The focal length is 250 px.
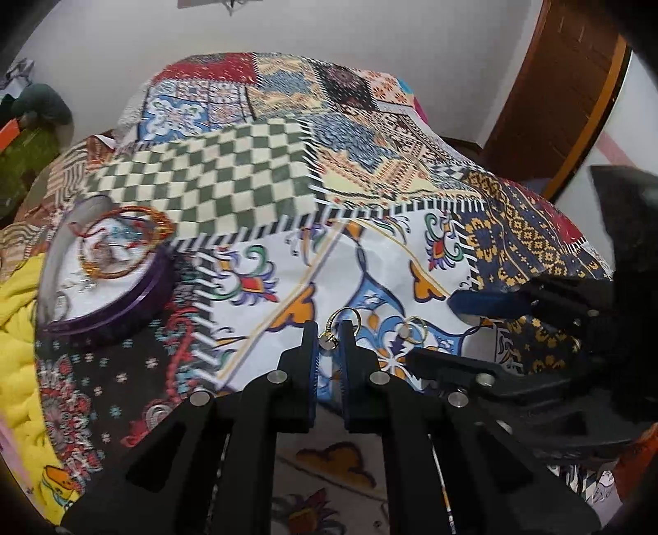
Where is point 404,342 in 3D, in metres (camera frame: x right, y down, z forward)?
(0.045, 0.046, 0.143)

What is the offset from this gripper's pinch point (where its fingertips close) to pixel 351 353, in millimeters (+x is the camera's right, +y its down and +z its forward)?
(9, 0, -36)

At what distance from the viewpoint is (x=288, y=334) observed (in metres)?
0.131

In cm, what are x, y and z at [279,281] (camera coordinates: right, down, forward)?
(-3.1, 1.0, 15.2)

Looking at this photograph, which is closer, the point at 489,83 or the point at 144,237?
the point at 144,237

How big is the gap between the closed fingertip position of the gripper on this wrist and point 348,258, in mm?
48

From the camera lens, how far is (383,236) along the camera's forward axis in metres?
0.159

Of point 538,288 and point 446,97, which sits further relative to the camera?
point 446,97

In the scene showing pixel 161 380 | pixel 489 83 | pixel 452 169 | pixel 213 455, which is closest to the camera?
pixel 213 455

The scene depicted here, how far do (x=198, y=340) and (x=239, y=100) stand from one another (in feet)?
1.552

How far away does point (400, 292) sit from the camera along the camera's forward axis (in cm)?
15.5

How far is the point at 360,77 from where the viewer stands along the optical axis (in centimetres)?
53.1

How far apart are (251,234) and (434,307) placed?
5.27 inches

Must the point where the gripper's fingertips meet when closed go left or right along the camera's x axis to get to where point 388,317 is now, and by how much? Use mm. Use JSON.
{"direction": "right", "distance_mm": 36}

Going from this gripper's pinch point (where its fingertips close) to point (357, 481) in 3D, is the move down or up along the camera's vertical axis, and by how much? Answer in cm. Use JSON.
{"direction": "down", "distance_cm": 6.8}

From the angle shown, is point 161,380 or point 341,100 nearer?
point 161,380

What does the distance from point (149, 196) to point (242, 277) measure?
11.0 cm

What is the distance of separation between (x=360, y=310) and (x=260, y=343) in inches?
2.39

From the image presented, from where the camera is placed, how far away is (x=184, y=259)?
0.487 ft

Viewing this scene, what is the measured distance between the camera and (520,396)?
0.205ft

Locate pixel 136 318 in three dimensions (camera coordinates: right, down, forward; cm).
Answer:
(-10.6, 2.9, 10.6)

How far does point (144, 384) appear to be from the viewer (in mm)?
93

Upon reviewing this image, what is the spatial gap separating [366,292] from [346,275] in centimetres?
1.6

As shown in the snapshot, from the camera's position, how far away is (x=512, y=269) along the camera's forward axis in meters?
0.193

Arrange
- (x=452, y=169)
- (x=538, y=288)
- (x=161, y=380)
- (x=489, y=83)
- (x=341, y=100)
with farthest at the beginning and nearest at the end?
(x=489, y=83), (x=341, y=100), (x=452, y=169), (x=538, y=288), (x=161, y=380)

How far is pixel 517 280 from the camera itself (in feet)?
0.607

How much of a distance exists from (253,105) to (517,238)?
1.549 ft
